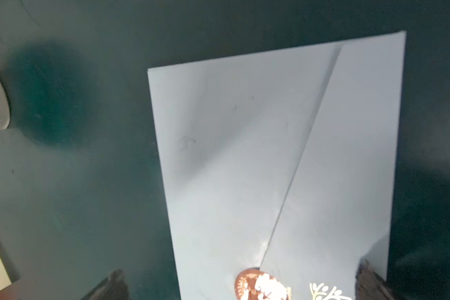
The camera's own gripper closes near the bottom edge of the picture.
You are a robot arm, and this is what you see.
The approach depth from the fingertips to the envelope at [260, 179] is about 3 centimetres.
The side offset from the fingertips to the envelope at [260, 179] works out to 1 centimetre right.
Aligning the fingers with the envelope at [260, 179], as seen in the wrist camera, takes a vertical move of 3 centimetres up.
